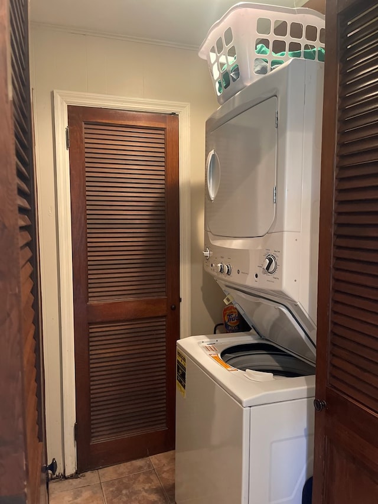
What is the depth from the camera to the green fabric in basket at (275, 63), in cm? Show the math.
Opposite edges: (215, 84), (324, 48)
Real size across the view ≈ 40.6 cm
Size in the image = √((324 − 215)² + (84 − 48)²) = 115 px
Focal length ≈ 390 px
Distance from the camera = focal length × real size / size in the image = 390 × 40.6 / 115 = 137.7 cm
